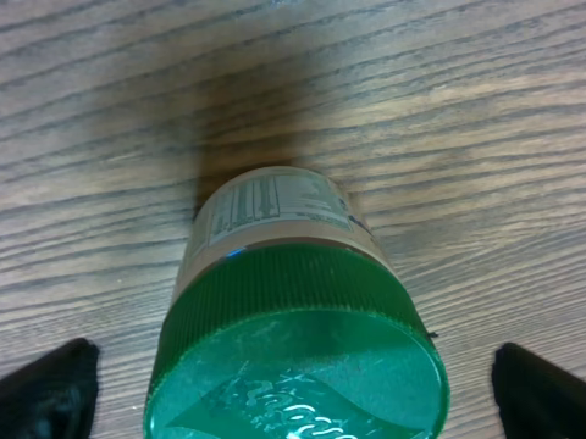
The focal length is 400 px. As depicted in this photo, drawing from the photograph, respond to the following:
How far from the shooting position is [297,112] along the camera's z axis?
5.45 inches

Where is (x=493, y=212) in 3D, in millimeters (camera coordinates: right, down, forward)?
(85, -3, 164)

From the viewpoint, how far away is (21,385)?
71 millimetres

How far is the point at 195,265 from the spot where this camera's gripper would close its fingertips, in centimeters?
3.6

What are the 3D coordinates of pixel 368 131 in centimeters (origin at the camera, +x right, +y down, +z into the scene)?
(2.7, -3.2, 14.4)

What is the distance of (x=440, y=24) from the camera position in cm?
13.0

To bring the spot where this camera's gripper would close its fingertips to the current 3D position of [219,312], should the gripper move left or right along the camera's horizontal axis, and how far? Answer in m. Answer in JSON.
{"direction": "left", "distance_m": 0.017}

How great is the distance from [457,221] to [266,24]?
0.107m

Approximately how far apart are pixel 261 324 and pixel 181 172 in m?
0.088

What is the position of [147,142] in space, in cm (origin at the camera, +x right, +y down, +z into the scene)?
(-5.0, -2.7, 13.8)

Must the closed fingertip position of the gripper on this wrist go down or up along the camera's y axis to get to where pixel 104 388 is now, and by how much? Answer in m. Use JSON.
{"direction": "down", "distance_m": 0.043}

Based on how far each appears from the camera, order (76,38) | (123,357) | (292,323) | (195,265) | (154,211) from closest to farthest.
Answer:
(292,323)
(195,265)
(76,38)
(154,211)
(123,357)

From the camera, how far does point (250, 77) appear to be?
0.433ft

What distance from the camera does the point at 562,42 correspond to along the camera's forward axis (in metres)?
0.137

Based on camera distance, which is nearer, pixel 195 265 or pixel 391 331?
pixel 391 331

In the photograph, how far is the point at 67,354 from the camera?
8.3 centimetres

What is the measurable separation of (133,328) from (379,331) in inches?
5.10

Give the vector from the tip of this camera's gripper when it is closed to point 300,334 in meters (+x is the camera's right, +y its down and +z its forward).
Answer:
(-0.001, -0.013, -0.022)

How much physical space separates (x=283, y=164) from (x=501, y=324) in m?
0.136

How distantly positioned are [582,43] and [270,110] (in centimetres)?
11.5

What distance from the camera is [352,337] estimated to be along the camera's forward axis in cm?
7.4

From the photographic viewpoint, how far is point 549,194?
163mm

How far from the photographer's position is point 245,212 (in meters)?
0.107

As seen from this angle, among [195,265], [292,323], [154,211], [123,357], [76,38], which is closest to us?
[292,323]

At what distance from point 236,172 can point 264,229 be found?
0.180 ft

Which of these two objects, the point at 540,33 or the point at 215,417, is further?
the point at 540,33

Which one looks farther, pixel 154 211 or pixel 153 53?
pixel 154 211
